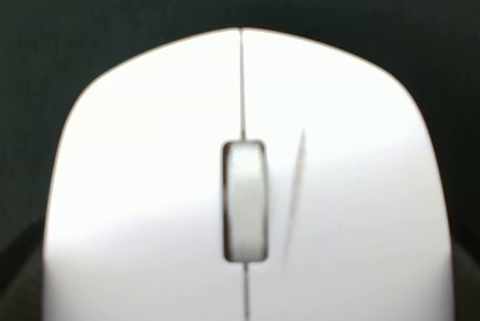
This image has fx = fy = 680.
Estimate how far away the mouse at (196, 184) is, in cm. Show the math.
Real span ≈ 5.3 cm
Endpoints: (51, 184), (440, 184)
Span in pixels = 440 - 51 = 389 px
Distance = focal length × real span / span in pixels = 680 × 5.3 / 389 = 9.3 cm
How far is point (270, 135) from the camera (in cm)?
9.4
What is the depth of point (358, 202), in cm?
9.3
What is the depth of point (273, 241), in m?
0.092
